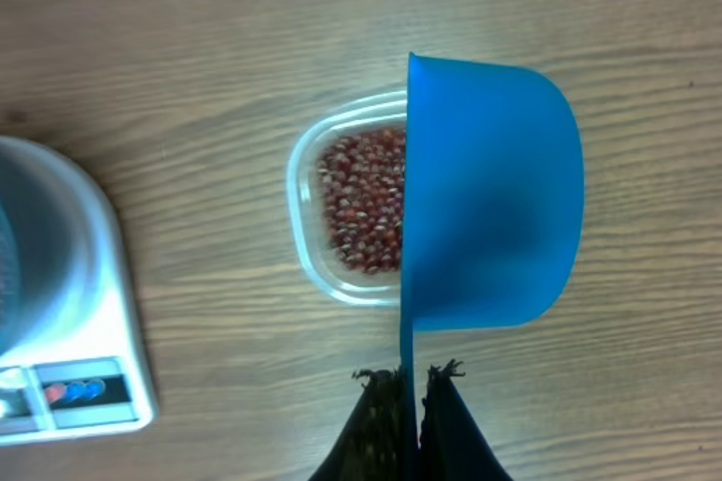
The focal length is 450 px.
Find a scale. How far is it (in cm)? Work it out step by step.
Location: (67, 381)
Edges: (69, 162), (69, 438)
Span in pixels = 438 - 162 = 276 px
Real span ≈ 20.5 cm
Distance = focal length * real span / span in pixels = 450 * 20.5 / 276 = 33.4 cm
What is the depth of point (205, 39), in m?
0.312
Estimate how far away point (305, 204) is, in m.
0.259
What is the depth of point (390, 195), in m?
0.290
